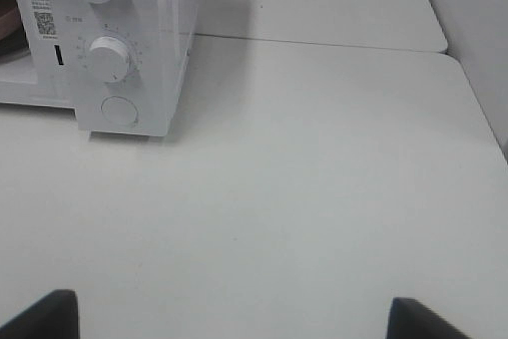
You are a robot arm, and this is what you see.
For someone being photographed and looking back at this camera, is the microwave at column 94, row 45 on their right or left? Answer in JSON.

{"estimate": "right"}

When the knob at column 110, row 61 is dragged toward the photo's centre, which side of it leads, left or right? Answer in JSON.

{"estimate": "right"}

